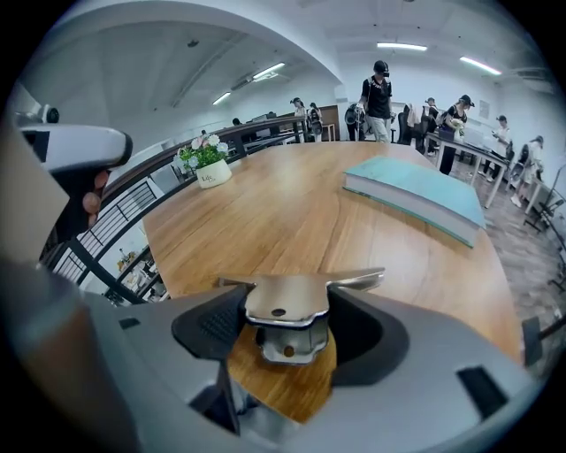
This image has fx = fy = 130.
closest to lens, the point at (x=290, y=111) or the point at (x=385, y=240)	The point at (x=385, y=240).
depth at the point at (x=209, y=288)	13.7 centimetres.
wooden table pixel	(x=292, y=220)
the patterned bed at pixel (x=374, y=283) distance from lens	Not in view.
